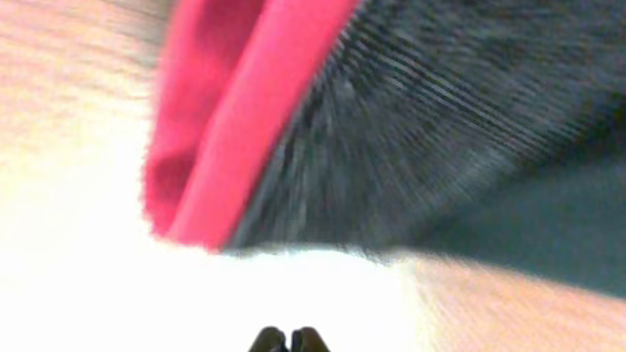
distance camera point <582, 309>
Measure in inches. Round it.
5 inches
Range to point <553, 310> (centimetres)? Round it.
13 centimetres
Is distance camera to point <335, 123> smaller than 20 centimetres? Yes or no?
Yes
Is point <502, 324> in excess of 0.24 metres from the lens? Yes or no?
No
